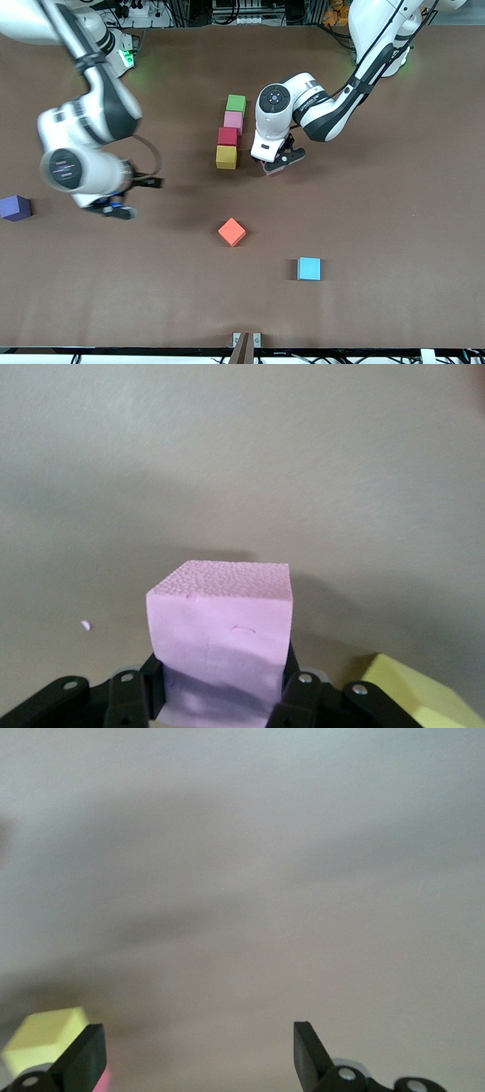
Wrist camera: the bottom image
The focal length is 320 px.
[request] After a 10 in push forward along its pointing axis, is the end effector still shy of the yellow block at (42, 1038)?
[reply] No.
[request] Is the yellow block at (42, 1038) left or right of the robot hand?
[reply] Left.
[request] In the gripper frame, how far must I translate up or down so I'm aligned with the yellow block at (42, 1038)?
[reply] 4 in down.
